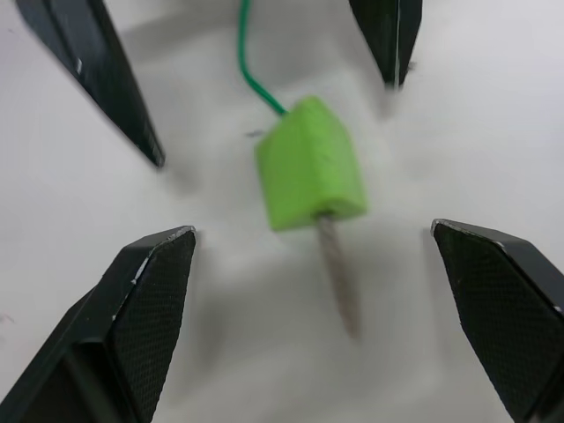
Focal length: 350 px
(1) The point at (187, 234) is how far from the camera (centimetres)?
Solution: Around 9.8 centimeters
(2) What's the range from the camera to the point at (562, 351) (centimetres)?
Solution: Around 5.6 centimeters
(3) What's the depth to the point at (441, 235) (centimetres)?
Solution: Around 9.6 centimeters
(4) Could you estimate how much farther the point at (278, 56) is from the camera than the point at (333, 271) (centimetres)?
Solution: Around 2.3 centimeters
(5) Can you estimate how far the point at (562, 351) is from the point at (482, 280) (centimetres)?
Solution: Around 2.2 centimeters
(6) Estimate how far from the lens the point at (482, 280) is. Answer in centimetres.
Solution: Around 7.6 centimeters
